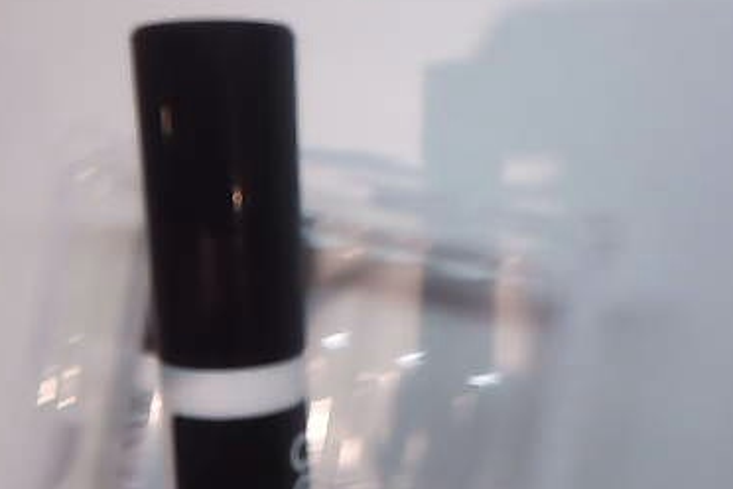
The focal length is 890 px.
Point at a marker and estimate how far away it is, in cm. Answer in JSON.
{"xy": [213, 77], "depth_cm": 7.0}
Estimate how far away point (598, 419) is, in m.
0.170
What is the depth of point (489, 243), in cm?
17.4
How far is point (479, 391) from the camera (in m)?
0.173
